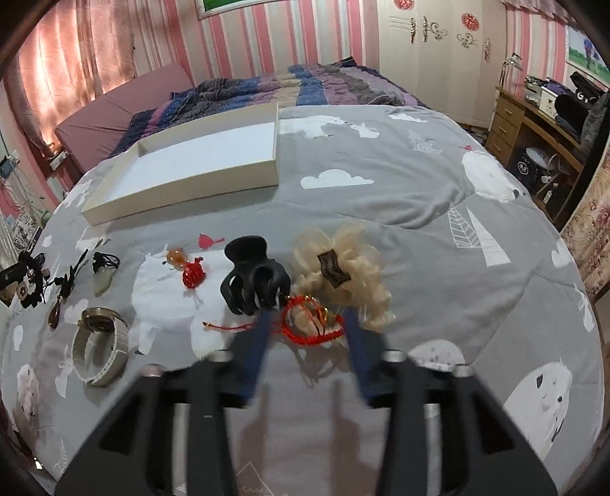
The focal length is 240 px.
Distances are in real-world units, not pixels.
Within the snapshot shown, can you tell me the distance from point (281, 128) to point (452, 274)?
34.6 cm

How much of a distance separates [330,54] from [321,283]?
2991 millimetres

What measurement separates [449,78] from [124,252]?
284.7 cm

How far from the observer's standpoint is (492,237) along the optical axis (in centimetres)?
19.1

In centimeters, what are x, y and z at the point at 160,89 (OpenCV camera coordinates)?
(-151.8, -167.9, 166.2)

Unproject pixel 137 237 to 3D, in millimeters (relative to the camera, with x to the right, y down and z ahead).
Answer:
(-206, -16, 234)

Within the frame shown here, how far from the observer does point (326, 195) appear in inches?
9.65

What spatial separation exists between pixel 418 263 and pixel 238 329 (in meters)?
0.154

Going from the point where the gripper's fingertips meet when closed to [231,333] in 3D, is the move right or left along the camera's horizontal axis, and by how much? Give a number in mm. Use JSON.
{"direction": "left", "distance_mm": 55}

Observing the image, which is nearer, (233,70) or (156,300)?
(156,300)

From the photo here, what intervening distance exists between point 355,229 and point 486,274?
5.29 inches

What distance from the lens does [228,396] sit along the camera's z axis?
0.061 meters

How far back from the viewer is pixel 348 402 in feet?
0.408

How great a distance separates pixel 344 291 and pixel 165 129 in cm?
163.0

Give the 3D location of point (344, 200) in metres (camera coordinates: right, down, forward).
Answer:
(0.040, -0.052, 0.238)

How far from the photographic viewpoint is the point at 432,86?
1.729m

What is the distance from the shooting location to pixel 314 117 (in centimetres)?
38.7

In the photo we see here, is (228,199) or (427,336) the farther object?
(228,199)

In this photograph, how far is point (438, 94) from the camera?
178.2 cm

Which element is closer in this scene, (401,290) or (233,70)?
(401,290)

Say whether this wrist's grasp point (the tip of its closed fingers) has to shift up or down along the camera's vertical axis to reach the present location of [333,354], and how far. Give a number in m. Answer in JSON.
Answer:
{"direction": "down", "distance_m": 0.033}

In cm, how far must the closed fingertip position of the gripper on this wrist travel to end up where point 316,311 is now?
2.2

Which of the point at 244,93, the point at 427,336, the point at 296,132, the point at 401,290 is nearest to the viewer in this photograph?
the point at 427,336

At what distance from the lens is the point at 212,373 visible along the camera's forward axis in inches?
2.56

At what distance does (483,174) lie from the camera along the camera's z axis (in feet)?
0.834

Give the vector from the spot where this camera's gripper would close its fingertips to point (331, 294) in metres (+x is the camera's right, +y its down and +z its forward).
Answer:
(0.017, -0.005, 0.037)

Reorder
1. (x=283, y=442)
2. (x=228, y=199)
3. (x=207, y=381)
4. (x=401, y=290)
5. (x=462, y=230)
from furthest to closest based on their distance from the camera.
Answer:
(x=228, y=199) > (x=462, y=230) > (x=401, y=290) > (x=283, y=442) > (x=207, y=381)
